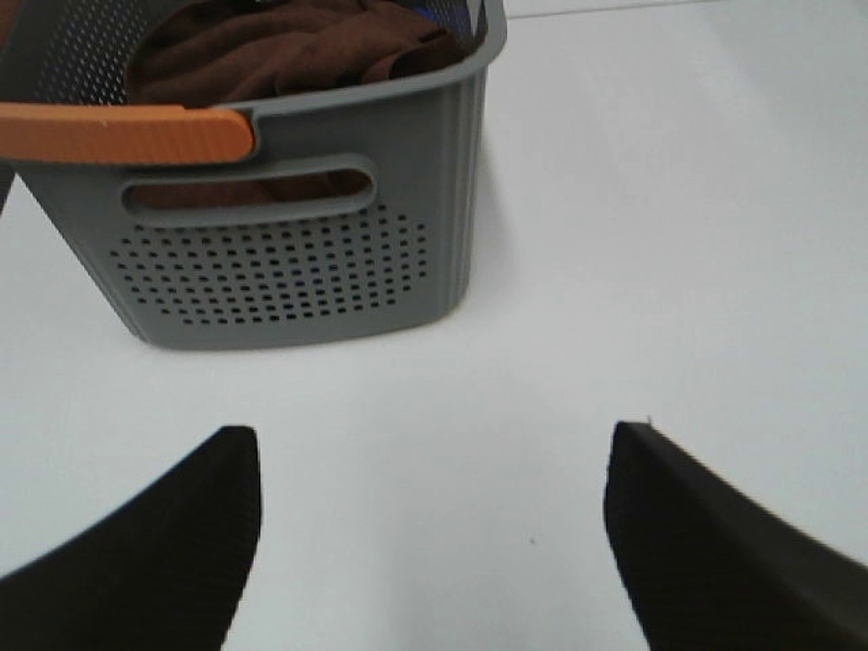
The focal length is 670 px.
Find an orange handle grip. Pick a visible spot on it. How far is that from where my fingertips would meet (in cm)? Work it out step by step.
Where the fingertips would meet: at (430, 471), depth ~ 12.1 cm
Orange handle grip: at (124, 133), depth ~ 28.4 cm
Forward = object depth - fingertip depth = 28.4 - 12.1 = 16.3 cm
Right of the fingertips ~ -12.9 cm
Down from the fingertips ~ -10.0 cm
Total distance = sqrt(forward**2 + right**2 + down**2) = sqrt(16.3**2 + (-12.9)**2 + (-10.0)**2) = 23.1 cm
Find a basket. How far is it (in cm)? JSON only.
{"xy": [300, 259], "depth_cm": 36.9}
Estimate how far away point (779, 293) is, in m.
0.465
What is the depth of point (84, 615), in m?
0.064
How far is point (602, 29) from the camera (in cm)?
67.9
